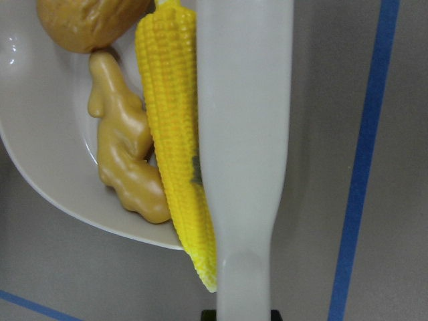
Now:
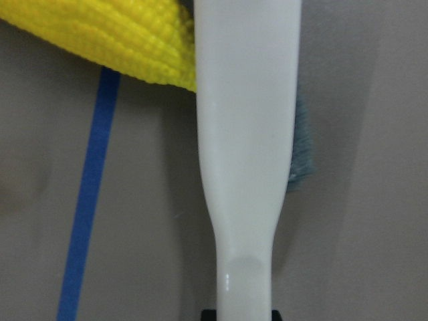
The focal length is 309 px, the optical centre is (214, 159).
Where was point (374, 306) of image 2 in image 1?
out of view
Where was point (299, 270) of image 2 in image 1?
out of view
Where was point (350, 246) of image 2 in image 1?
out of view
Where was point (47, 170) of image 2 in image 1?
[337, 81]
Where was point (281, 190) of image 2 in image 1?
moved
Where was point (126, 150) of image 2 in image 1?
[409, 52]
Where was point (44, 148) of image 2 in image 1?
[334, 62]
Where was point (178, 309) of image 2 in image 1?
out of view
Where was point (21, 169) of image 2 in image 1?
[315, 83]
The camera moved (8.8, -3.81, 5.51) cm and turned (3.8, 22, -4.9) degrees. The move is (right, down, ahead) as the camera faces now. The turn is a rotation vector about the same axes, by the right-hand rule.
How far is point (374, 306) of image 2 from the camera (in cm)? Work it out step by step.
Same point in image 1: out of view, so can't triangulate
Depth by eye: about 17.1 cm
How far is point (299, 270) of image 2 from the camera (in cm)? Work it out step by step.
Same point in image 1: out of view, so can't triangulate
Depth by eye: about 16.8 cm
